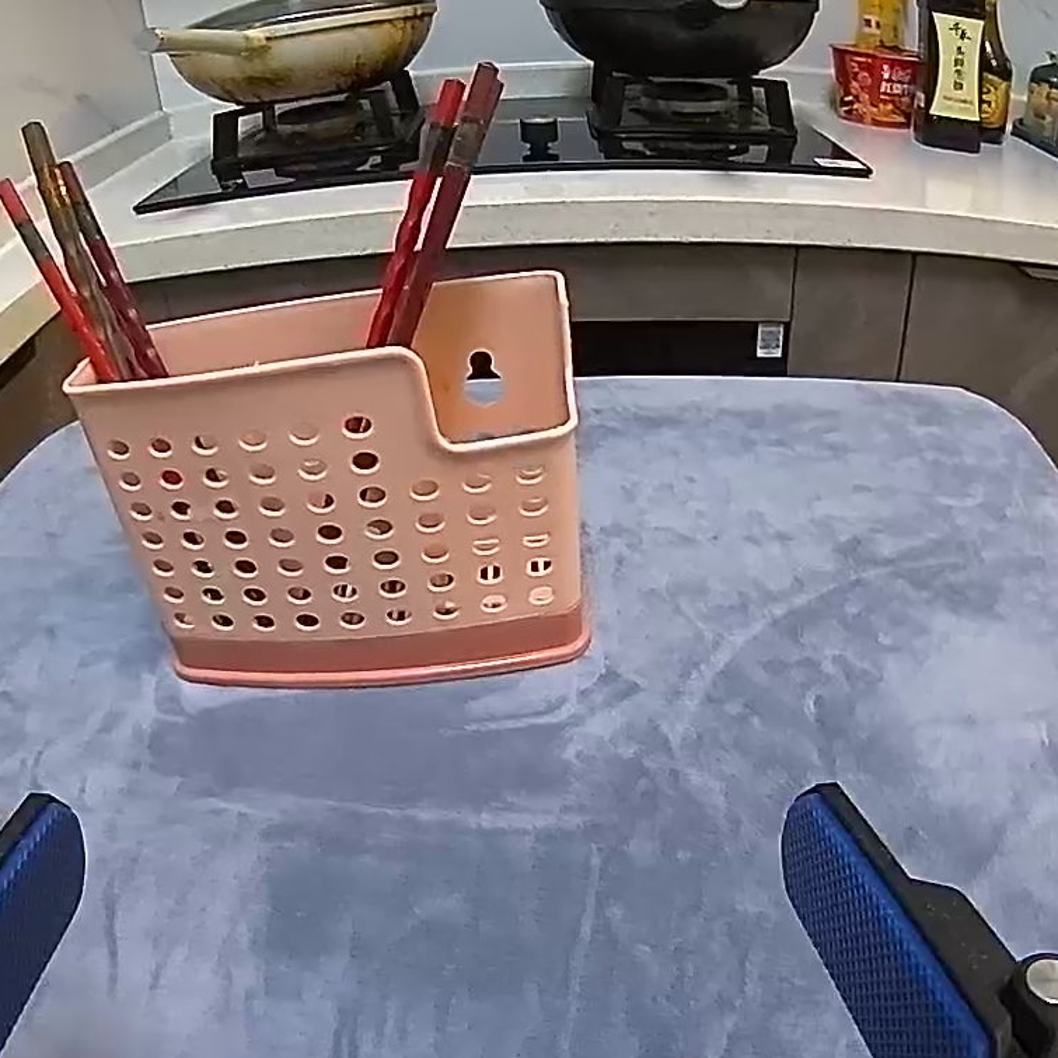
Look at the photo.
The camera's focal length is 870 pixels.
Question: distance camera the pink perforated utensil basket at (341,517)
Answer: The depth is 31.5 centimetres.

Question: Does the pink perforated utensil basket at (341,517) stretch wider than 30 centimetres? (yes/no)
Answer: no

